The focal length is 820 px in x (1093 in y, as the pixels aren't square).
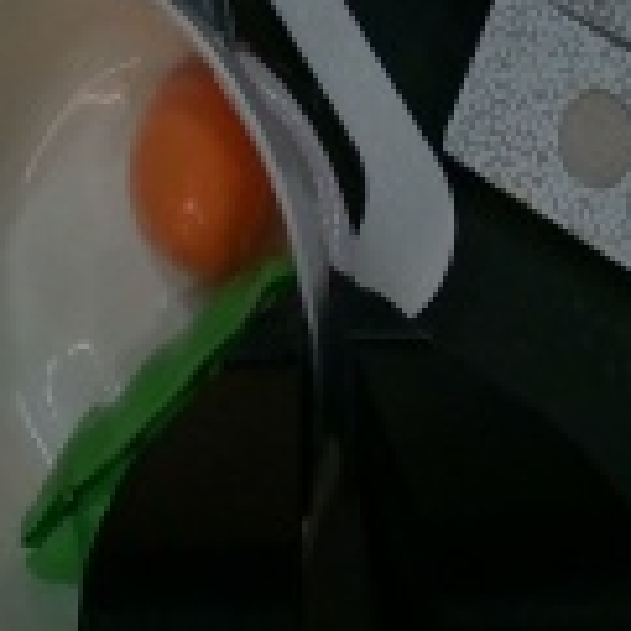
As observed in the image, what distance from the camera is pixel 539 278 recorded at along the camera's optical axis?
8.63 inches

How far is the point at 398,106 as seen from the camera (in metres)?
0.21

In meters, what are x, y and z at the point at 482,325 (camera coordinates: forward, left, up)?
(0.223, -0.044, -0.002)

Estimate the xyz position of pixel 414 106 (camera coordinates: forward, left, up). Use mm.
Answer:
(219, -26, 42)

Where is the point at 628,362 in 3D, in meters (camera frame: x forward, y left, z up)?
(0.218, -0.081, -0.009)

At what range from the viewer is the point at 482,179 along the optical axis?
8.56 inches

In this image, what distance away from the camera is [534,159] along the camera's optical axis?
20.6cm

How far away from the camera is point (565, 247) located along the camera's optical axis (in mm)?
217

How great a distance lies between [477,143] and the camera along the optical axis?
208 millimetres

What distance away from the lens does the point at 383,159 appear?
21.6 cm

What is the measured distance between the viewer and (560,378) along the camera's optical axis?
0.22 m

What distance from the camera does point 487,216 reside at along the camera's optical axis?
0.22 m
